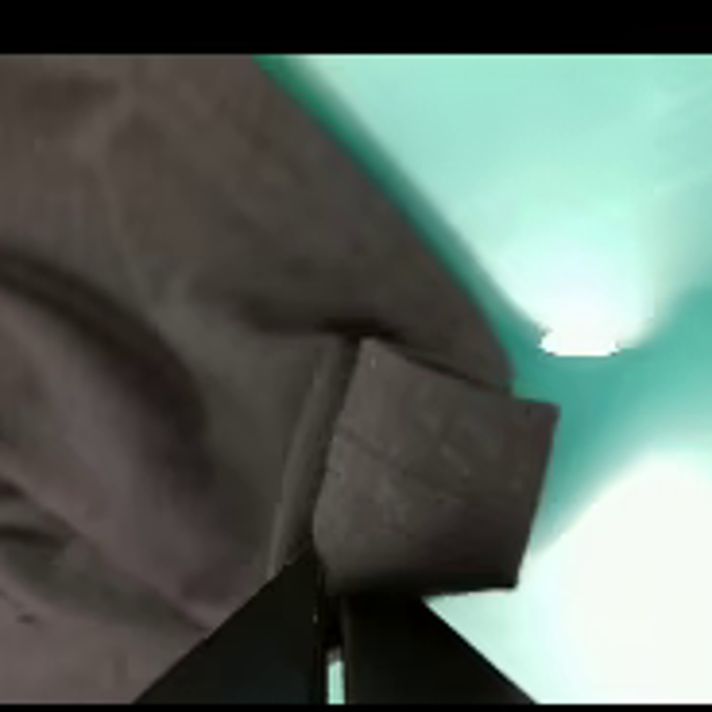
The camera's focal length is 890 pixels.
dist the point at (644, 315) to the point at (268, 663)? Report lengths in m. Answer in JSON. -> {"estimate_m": 0.13}
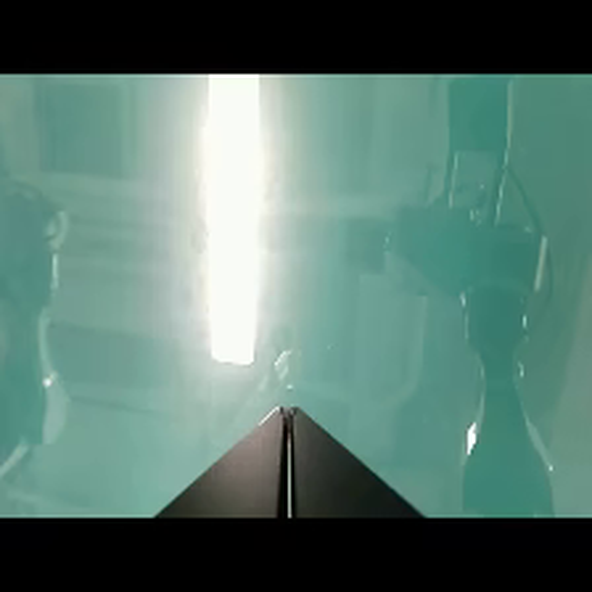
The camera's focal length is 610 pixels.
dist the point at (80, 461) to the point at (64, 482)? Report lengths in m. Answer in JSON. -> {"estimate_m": 0.02}
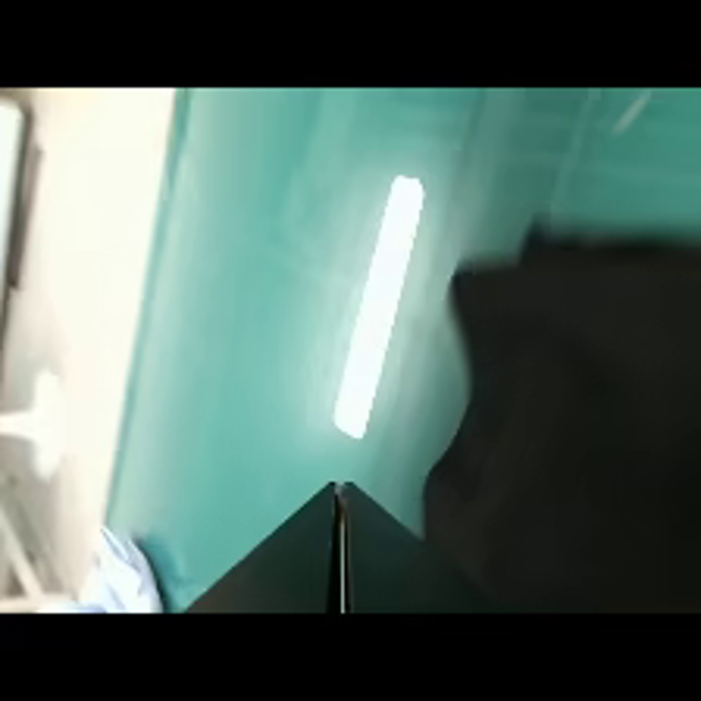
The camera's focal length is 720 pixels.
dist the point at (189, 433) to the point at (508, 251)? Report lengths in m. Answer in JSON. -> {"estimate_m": 0.27}
